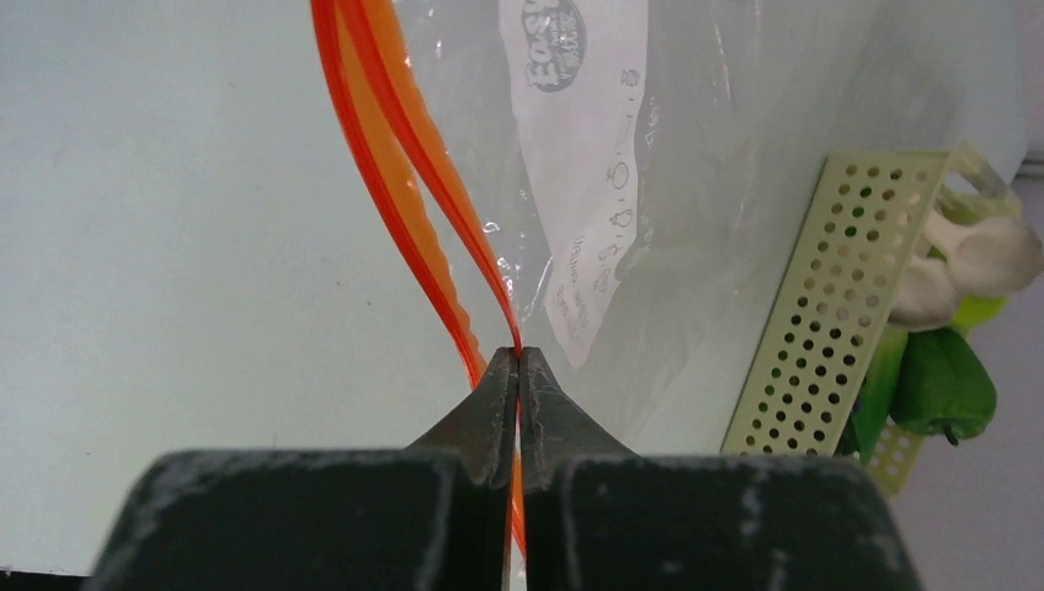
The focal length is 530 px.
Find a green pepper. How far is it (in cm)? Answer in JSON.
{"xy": [944, 403], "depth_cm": 43.0}
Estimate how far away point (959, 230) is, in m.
0.41
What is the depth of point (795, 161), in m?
0.39
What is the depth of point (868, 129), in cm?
43.9
